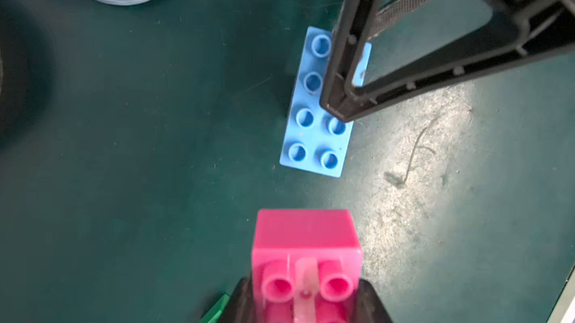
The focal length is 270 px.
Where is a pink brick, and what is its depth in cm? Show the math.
Pixel: (306, 253)
Endpoints: (253, 276), (359, 276)
Apparent size = 359 − 253 = 106 px
Actual size ≈ 3.1 cm
Depth = focal length × actual size / apparent size = 270 × 3.1 / 106 = 7.9 cm
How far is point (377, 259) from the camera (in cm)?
22.6
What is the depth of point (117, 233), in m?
0.21
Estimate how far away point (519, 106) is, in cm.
21.6
